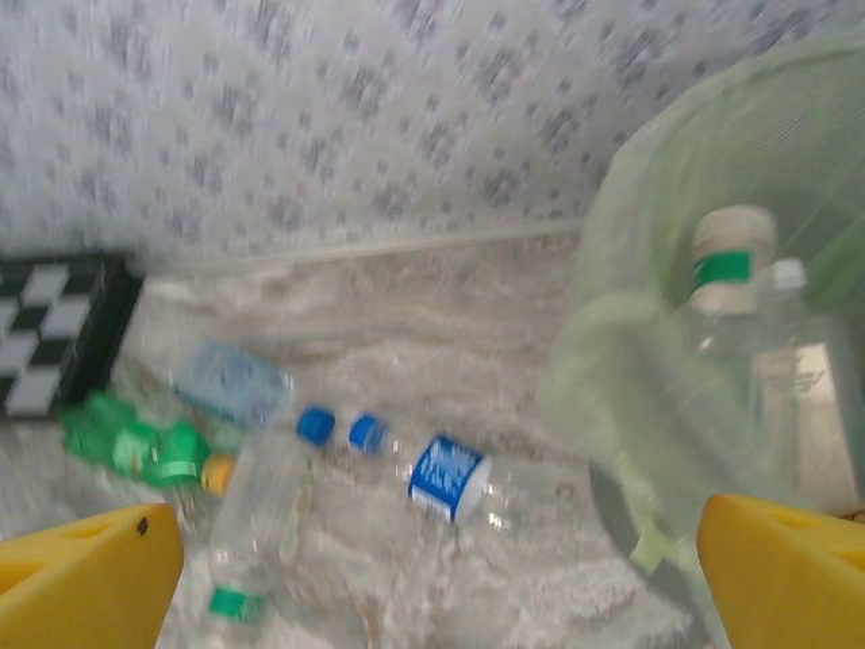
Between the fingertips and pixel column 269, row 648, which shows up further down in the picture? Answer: Pixel column 269, row 648
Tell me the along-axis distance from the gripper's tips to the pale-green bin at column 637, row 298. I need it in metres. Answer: 0.093 m
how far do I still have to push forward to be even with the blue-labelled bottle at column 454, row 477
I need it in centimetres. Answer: 22.9 cm
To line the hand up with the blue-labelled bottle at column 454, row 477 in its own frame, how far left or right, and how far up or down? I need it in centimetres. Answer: Right by 1.5 cm / down by 19.1 cm
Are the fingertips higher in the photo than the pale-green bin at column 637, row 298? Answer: No
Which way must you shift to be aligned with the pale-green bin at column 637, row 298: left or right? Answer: Right
